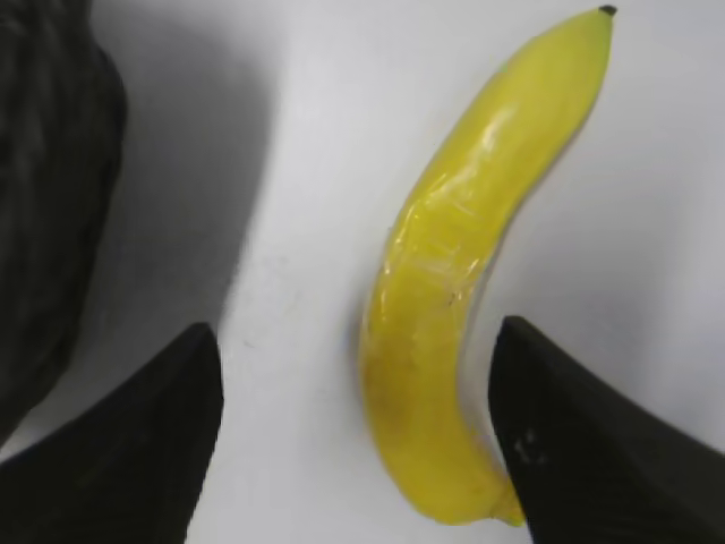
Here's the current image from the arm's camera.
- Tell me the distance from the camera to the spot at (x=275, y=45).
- It's about 7.8 inches away.
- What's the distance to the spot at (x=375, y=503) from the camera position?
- Roughly 8.4 inches from the viewpoint.
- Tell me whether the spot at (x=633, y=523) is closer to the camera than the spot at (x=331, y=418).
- Yes
